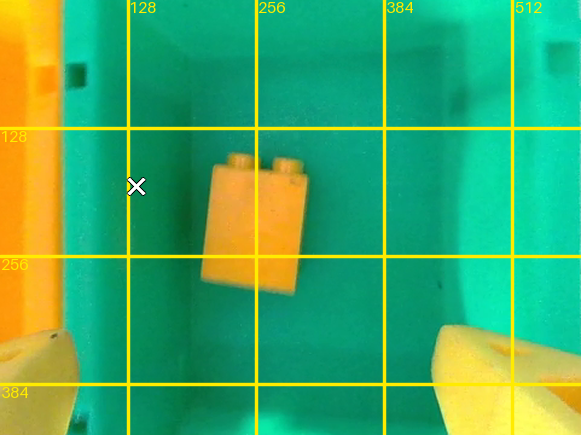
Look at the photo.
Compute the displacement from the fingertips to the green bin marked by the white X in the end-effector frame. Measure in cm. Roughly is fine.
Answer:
3 centimetres left; 1 centimetre up; 6 centimetres forward
